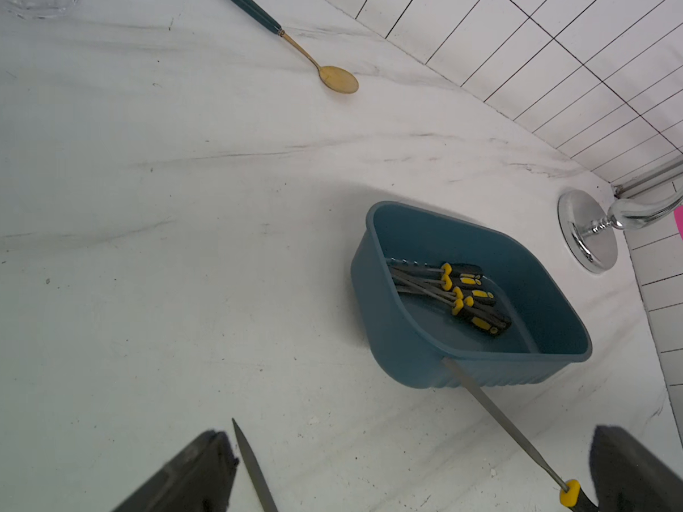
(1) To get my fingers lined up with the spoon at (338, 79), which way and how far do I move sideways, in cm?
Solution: Close to 7.3 cm left.
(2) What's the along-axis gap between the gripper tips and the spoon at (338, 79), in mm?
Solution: Around 423 mm forward.
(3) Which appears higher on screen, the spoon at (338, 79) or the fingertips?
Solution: In the photo, the spoon at (338, 79) appears higher than the fingertips.
